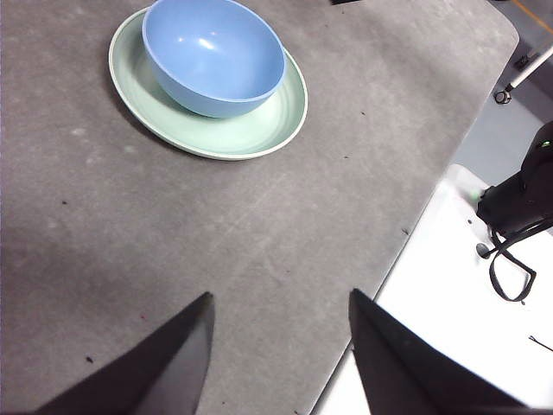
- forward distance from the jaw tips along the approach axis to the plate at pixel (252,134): 30.7 cm.
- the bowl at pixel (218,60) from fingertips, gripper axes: Left 7.2 cm, up 7.2 cm, forward 35.5 cm.
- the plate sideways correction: Left 3.3 cm.
